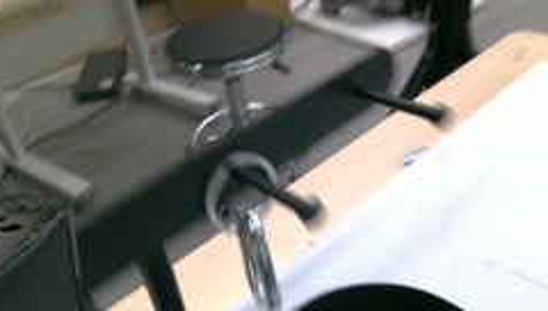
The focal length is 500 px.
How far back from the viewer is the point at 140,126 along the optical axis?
6.110 feet

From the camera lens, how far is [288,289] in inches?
14.16

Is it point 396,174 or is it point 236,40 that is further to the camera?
point 236,40

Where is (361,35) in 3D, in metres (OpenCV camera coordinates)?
(0.375, -0.509, 2.186)

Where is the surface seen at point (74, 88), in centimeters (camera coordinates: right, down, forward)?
(-84.5, -28.1, 211.2)

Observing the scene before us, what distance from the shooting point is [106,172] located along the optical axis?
1.653 meters

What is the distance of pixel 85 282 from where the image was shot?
0.474 feet

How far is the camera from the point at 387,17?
7.607ft

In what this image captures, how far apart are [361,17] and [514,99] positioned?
1.916 metres

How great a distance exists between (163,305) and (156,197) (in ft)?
0.173

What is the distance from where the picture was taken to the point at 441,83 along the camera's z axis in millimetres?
617

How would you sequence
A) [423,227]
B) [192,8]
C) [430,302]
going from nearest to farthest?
[430,302]
[423,227]
[192,8]

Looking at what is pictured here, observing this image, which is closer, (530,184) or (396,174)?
(530,184)

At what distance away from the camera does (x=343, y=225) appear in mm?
409

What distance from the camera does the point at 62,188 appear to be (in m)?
1.513

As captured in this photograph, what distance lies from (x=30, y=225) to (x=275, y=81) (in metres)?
1.937

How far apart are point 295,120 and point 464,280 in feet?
0.753
